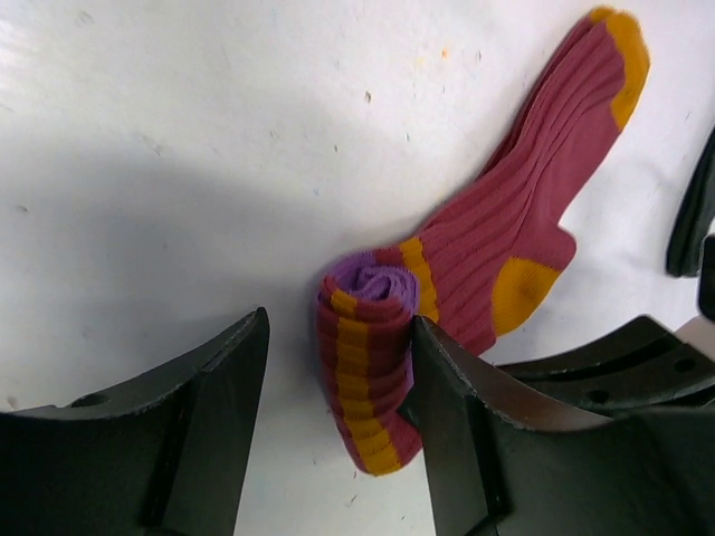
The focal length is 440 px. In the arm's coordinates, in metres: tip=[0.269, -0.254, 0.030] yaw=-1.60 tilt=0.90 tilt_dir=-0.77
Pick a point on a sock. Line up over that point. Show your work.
Sock: at (485, 259)
Spot straight below the gripper: (336, 321)
Gap right in the picture ≈ 0.089 m
Gap up in the picture ≈ 0.009 m
Picture right, in the arm's axes = (cos(yaw), sin(yaw)) = (cos(-1.60), sin(-1.60)) = (-0.029, -1.000)
Picture up, in the arm's axes = (-sin(yaw), cos(yaw)) = (1.000, -0.029)
Move = gap right * picture right + gap up * picture up = 0.089 * (-0.029, -1.000) + 0.009 * (1.000, -0.029) = (0.006, -0.089) m
Goal = tip + move = (0.269, -0.254) + (0.006, -0.089) = (0.275, -0.343) m
Distance to move = sqrt(0.006^2 + (-0.089)^2) = 0.089 m
Lined up to begin with (within 0.02 m)? 0.089 >= 0.02, so no
